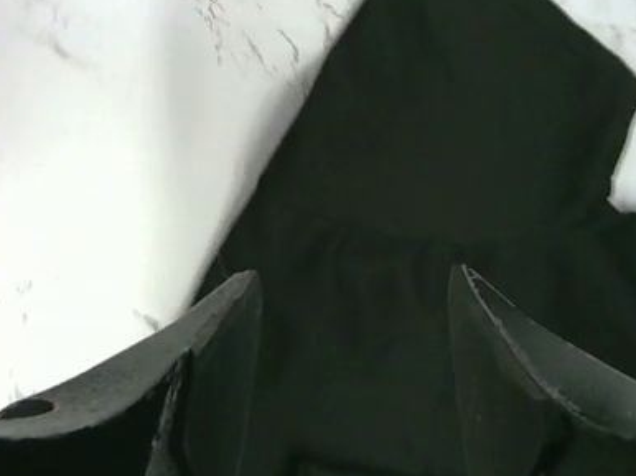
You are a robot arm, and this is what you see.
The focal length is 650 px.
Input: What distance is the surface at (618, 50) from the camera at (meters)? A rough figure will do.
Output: 0.31 m
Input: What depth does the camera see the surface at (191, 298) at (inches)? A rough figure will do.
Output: 11 in
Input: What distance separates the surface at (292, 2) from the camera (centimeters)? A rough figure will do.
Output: 26 cm
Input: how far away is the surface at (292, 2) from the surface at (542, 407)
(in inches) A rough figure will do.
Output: 9 in
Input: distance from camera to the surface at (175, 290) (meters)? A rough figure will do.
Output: 0.27 m
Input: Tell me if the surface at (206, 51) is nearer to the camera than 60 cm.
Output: yes
